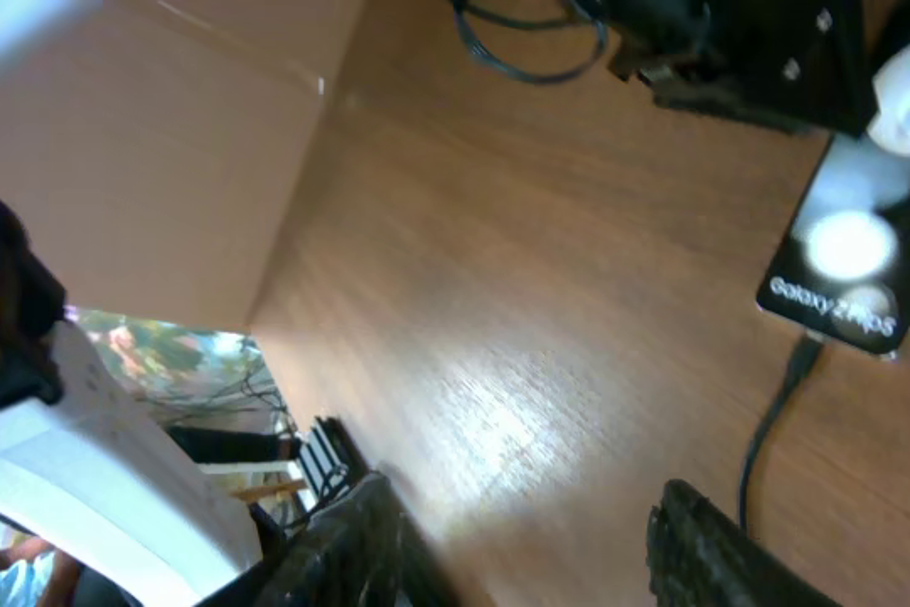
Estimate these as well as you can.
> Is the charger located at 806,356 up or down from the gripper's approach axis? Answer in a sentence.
The gripper should go down.
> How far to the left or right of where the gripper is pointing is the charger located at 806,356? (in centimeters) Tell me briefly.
Estimate: 13.5 cm right.
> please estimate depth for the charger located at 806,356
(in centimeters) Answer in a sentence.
The charger located at 806,356 sits about 26.8 cm away.
